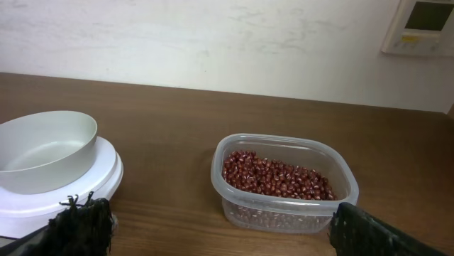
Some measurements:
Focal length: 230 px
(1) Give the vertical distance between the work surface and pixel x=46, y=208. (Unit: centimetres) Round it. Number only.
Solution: 4
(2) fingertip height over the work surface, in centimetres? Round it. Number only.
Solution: 17
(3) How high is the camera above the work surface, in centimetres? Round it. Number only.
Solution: 25
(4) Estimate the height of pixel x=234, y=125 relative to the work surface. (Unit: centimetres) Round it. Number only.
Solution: 0
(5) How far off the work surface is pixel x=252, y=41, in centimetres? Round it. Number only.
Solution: 14
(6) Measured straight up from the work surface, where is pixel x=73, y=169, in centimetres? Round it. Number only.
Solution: 6
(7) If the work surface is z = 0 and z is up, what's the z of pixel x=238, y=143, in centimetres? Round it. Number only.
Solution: 7
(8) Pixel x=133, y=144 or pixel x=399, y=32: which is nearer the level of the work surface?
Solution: pixel x=133, y=144
